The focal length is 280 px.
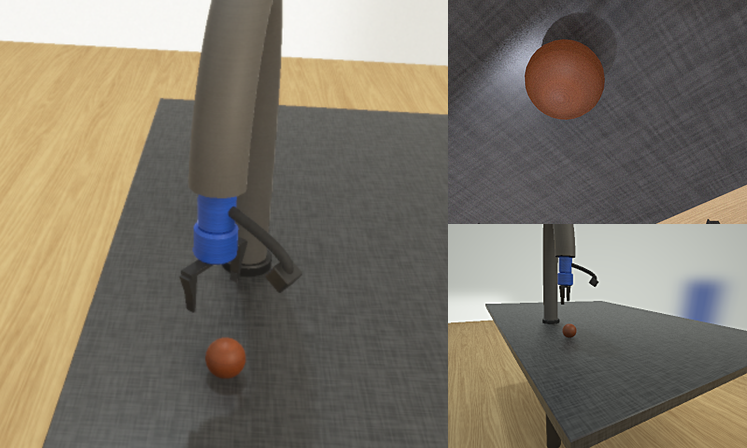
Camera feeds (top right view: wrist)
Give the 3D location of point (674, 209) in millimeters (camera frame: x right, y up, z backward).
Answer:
(88, -113, -317)

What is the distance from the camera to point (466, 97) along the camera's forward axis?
9.32 inches

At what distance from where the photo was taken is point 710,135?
0.857 feet

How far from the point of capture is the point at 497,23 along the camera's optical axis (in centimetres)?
20.4

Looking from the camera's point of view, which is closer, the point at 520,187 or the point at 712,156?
the point at 712,156

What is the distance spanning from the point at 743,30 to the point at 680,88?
0.205 ft

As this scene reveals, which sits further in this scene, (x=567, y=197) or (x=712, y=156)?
(x=567, y=197)

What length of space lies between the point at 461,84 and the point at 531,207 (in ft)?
0.53

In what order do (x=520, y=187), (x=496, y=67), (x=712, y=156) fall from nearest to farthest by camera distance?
(x=496, y=67) → (x=712, y=156) → (x=520, y=187)

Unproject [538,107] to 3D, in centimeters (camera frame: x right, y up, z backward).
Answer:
(-4.0, 0.3, -18.7)

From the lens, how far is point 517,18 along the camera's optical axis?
0.20 metres

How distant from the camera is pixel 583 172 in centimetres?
28.5

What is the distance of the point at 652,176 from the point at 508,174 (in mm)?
151

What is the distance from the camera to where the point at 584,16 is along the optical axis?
202 millimetres

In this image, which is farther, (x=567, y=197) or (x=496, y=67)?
(x=567, y=197)

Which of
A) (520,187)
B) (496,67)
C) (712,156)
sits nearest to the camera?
(496,67)

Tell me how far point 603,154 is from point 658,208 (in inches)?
4.06

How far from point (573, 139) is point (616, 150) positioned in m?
0.04

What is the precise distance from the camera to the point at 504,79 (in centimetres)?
22.8

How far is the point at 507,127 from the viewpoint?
0.835 ft

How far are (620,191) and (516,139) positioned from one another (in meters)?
0.12

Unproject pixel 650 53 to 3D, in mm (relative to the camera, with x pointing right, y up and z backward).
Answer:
(42, 46, -217)

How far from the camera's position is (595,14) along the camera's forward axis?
0.20 metres
